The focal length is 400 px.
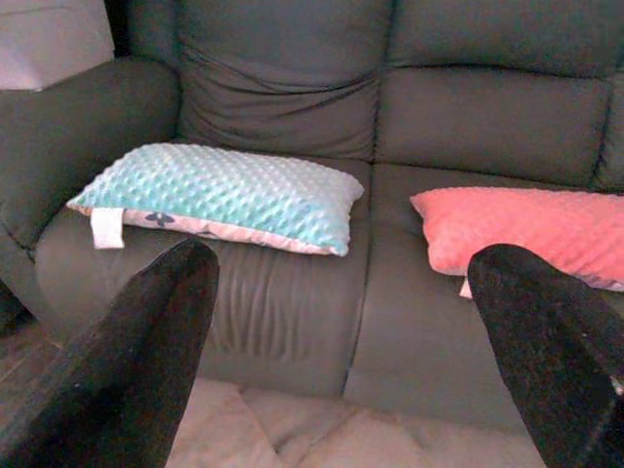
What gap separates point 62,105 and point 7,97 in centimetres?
8.8

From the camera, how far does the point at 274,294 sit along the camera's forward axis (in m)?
0.56

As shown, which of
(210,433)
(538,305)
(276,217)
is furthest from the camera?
(210,433)

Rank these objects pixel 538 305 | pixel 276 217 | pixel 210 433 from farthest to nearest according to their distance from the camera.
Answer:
pixel 210 433, pixel 276 217, pixel 538 305

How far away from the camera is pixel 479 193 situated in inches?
25.89

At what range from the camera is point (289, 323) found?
569 millimetres

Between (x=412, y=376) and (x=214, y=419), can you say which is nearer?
(x=412, y=376)

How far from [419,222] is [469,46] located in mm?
445

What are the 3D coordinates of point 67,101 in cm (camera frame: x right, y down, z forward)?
(-45.6, -23.5, 72.5)

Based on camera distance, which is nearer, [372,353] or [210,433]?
[372,353]

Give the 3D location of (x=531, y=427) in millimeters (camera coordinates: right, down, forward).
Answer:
(42, 38, 75)

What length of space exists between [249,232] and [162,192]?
0.465 ft

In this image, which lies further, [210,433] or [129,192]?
[210,433]

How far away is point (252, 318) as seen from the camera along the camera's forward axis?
1.883 ft

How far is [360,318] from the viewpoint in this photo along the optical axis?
1.850ft

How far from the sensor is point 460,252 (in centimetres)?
53.9

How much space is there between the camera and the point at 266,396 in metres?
0.85

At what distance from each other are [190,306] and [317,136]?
856mm

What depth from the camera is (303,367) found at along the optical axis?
645mm

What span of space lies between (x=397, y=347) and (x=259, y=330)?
20.2 cm

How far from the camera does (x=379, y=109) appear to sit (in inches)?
36.22

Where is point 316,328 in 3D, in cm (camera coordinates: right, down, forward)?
(0.5, 14.4, 56.7)

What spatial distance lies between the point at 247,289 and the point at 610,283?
50.0 centimetres
